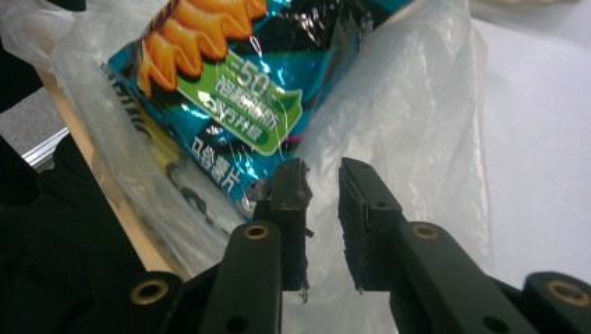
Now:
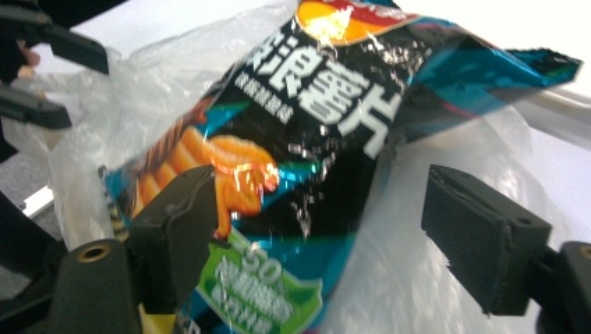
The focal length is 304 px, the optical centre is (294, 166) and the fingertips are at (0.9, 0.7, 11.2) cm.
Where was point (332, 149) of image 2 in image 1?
out of view
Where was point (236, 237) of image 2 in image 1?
[232, 58]
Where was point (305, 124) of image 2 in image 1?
out of view
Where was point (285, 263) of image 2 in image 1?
[272, 76]
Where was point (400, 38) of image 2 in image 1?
out of view
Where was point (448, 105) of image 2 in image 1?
out of view
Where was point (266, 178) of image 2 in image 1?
[256, 8]
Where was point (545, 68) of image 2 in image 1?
out of view
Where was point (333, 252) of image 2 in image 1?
[312, 65]
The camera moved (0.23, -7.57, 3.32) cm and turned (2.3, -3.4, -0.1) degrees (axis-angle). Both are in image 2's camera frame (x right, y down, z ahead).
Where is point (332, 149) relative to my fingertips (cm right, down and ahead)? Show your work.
Same point in image 1: out of view, so can't triangulate
Depth ≈ 11.7 cm
Right of the camera = (x - centre x) × depth / focal length = (332 - 294) × 11.7 / 304 = 1.5 cm
Down from the camera = (y - centre y) × depth / focal length = (149 - 166) × 11.7 / 304 = -0.7 cm
Offset = (right, down, depth) - fingertips = (1.5, -0.7, 11.7) - (0.9, 0.7, 11.2) = (0.6, -1.4, 0.5) cm
Is that point where the fingertips would close? maybe
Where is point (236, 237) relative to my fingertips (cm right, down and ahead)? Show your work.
Same point in image 1: (232, 58)
Lens distortion: small
With the camera's turn undone = (232, 58) rotated by (-2.3, 3.4, 0.1) degrees = (251, 72)
Disparity in y = 72 - 237 = -165 px
Pixels from centre = 72 - 166 = -94 px
Depth = (focal length × move down - pixels from centre × move ahead) / disparity = (304 × (-7.57) - (-94) × 3.32) / (-165) = (-2301.28 - (-312.08)) / (-165) = -1989.2 / (-165) = 12.1 cm
Right of the camera = (x - centre x) × depth / focal length = (236 - 294) × 12.1 / 304 = -2.3 cm
Down from the camera = (y - centre y) × depth / focal length = (237 - 166) × 12.1 / 304 = 2.8 cm
Offset = (right, down, depth) - fingertips = (-2.3, 2.8, 12.1) - (0.9, 0.7, 11.2) = (-3.2, 2.1, 0.9) cm
Is that point where the fingertips would close? no
